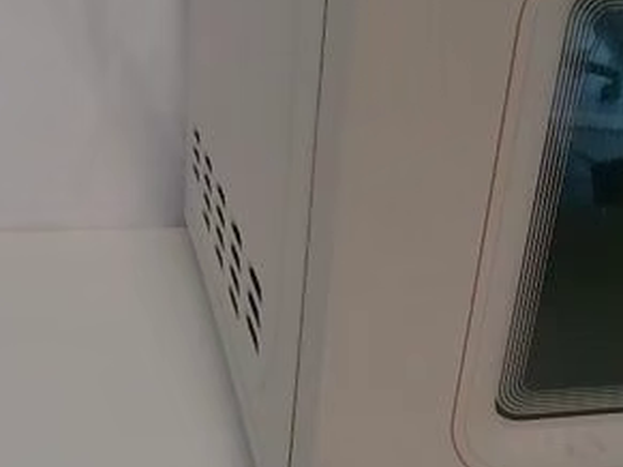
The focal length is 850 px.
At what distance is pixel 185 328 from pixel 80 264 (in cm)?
9.1

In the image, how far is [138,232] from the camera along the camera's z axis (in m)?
0.525

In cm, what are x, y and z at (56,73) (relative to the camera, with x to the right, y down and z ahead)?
(-14.8, -9.3, 47.8)

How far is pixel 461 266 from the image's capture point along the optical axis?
0.218 meters

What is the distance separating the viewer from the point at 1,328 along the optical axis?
412 millimetres

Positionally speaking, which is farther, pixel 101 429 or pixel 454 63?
pixel 101 429

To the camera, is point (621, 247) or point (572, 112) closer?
point (572, 112)

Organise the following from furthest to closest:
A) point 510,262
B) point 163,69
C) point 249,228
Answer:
point 163,69
point 249,228
point 510,262

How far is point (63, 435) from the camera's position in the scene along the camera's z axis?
1.130ft

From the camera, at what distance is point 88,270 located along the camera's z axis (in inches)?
18.63

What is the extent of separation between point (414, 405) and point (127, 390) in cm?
18.3

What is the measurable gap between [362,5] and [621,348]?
0.130 m

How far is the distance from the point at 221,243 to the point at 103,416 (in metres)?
0.090

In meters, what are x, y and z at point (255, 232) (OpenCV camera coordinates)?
(-0.020, 0.000, 0.291)

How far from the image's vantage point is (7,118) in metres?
0.483

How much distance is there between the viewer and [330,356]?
0.722ft

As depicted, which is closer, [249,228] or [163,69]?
[249,228]

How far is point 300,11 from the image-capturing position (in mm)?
220

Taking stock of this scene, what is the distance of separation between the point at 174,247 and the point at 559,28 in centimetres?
34.7

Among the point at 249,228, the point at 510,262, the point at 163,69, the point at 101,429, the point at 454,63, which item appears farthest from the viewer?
the point at 163,69

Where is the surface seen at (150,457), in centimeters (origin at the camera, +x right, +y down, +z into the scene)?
(-6.5, 9.0, 34.0)

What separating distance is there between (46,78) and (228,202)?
0.631 ft

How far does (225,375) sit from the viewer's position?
39.5cm
